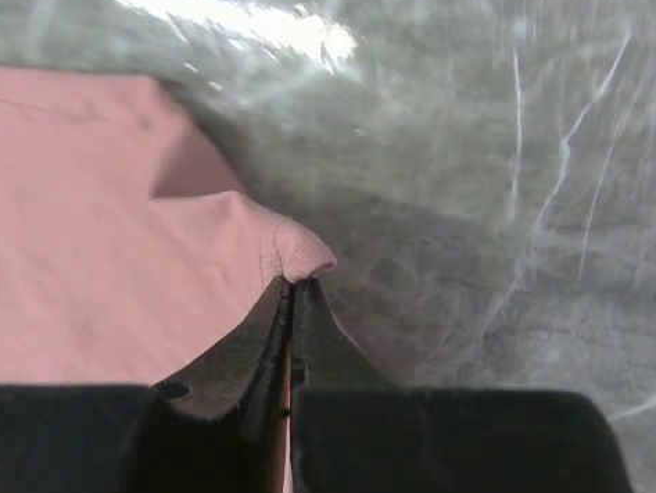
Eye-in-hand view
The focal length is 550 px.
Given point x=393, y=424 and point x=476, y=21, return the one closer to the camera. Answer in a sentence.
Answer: Point x=393, y=424 is closer to the camera.
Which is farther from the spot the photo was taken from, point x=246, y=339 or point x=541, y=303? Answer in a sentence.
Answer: Point x=541, y=303 sits farther back.
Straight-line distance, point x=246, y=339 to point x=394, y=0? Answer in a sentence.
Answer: I'd say 13.7 centimetres.
